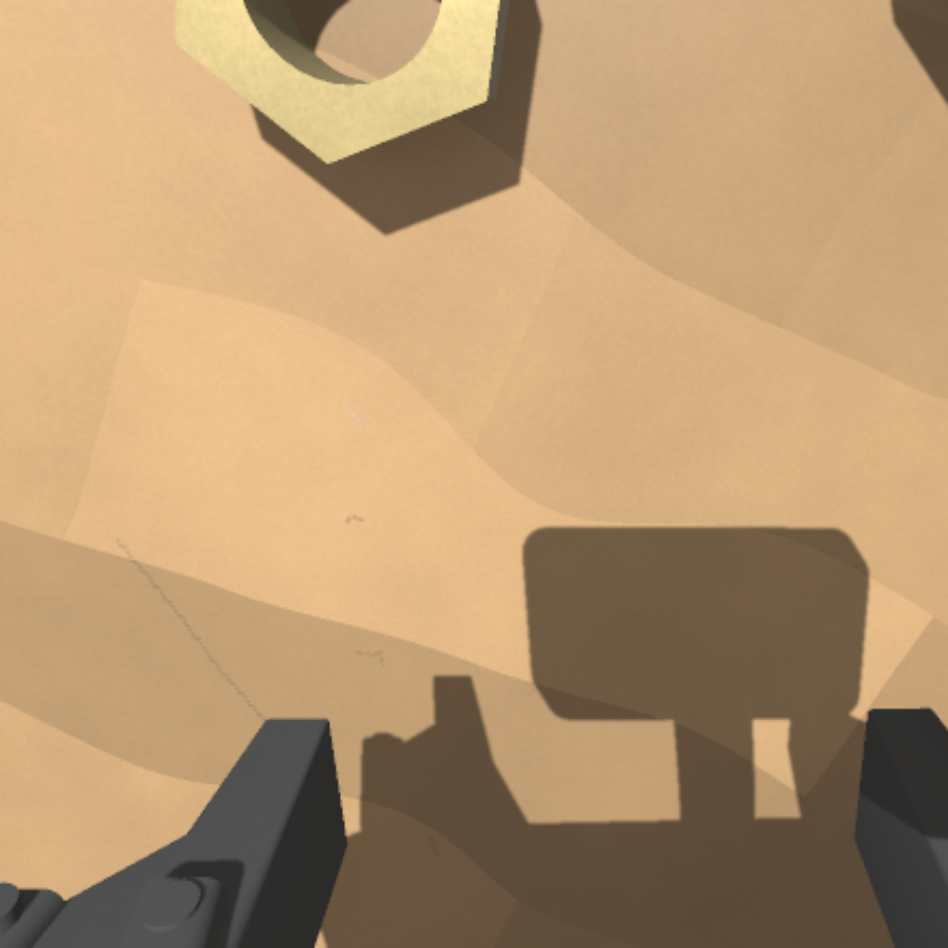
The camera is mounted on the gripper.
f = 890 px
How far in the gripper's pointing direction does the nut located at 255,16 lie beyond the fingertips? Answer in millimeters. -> 40 mm.
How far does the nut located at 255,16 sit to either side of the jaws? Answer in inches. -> Left by 1.7 in.
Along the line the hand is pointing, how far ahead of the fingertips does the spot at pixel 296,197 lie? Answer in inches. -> 2.3 in.
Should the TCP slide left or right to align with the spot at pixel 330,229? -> Left.
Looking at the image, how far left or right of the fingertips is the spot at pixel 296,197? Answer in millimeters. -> Left by 46 mm.
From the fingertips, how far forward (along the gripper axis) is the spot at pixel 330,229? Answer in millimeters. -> 59 mm.
